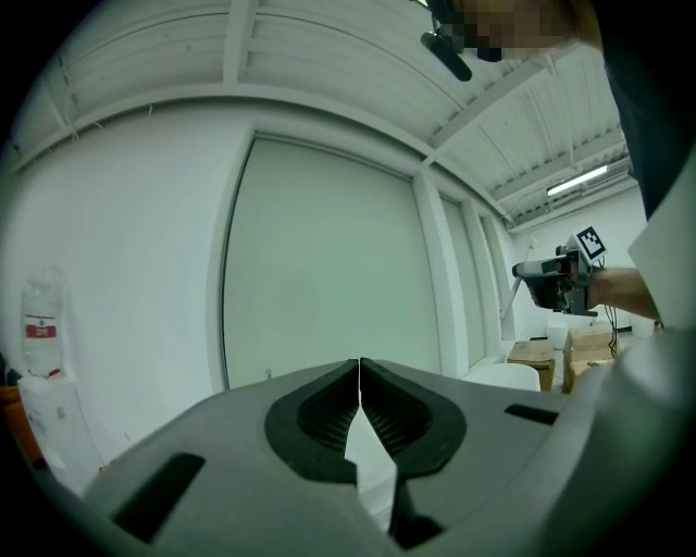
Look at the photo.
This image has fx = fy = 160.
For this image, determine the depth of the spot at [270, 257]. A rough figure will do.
86 cm
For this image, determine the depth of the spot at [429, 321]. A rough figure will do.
128 cm
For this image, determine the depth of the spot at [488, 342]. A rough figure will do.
167 cm
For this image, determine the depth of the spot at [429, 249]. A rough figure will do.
144 cm
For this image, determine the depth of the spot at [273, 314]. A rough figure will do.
81 cm
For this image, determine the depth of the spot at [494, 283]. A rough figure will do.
171 cm
